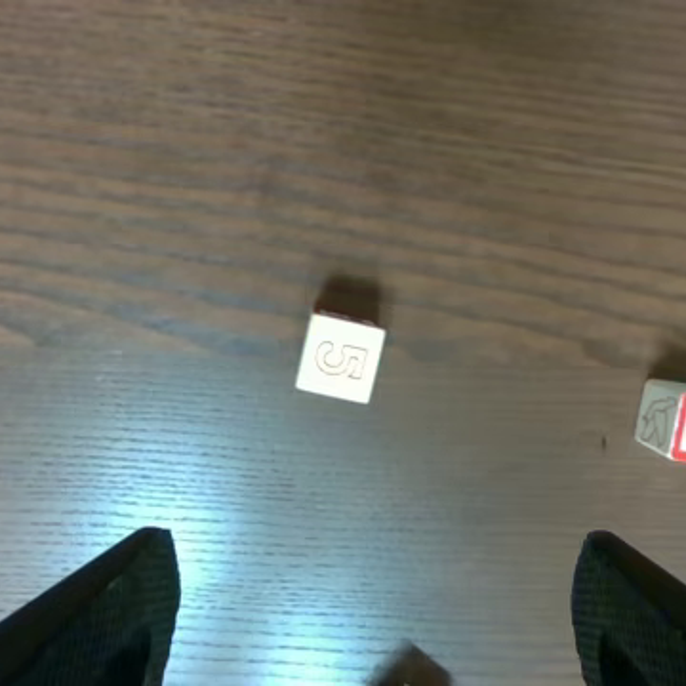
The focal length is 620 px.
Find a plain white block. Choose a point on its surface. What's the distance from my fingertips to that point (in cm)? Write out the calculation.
Where the fingertips would meet: pixel (365, 562), depth ≈ 9.5 cm
Plain white block: pixel (342, 349), depth ≈ 24.1 cm
Ahead = object depth - fingertip depth = 24.1 - 9.5 = 14.6 cm
Right of the fingertips ≈ -1.1 cm
Down from the fingertips ≈ -3.1 cm
Straight-line distance = √(ahead² + right² + down²) = √(14.6² + (-1.1)² + (-3.1)²) = 15.0 cm
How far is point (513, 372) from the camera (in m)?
0.28
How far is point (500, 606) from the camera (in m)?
0.29
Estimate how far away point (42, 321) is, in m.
0.26
